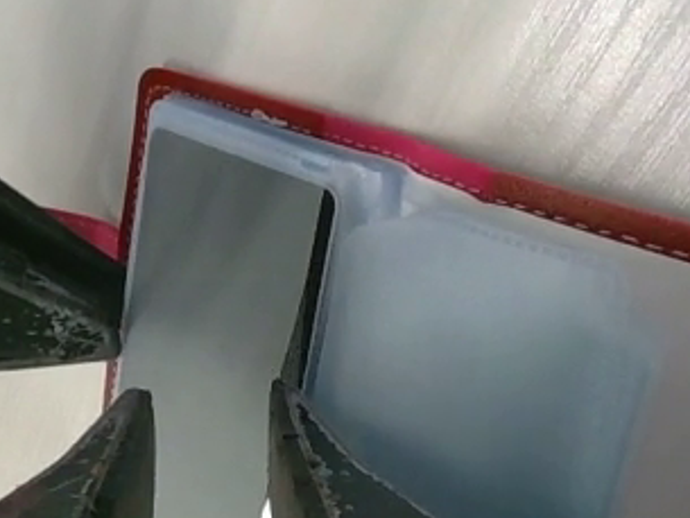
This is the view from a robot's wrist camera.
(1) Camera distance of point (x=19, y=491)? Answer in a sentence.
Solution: The depth is 9.3 cm.
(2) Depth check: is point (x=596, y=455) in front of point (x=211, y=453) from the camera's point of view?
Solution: yes
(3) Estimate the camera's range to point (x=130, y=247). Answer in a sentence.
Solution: I'd say 20.4 cm.
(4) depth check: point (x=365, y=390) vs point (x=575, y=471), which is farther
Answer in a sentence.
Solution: Point (x=365, y=390) is the farther one.
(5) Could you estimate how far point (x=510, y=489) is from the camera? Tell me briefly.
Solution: About 12.7 cm.
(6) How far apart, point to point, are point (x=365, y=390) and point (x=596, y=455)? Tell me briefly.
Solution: Looks like 3.8 cm.
